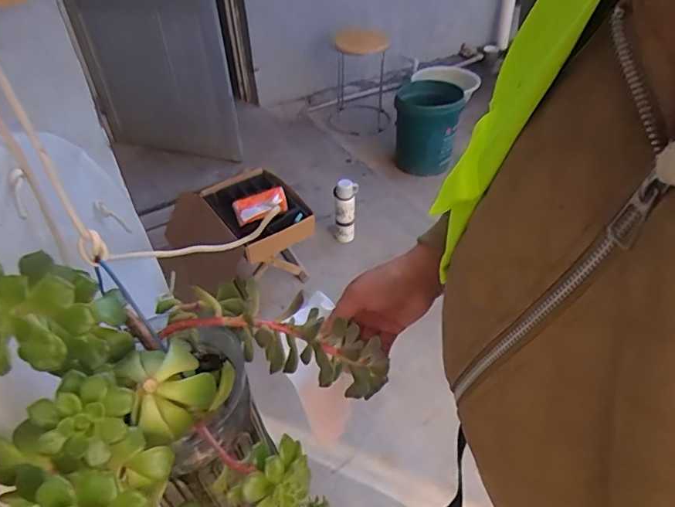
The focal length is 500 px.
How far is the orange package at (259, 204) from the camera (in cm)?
174.8
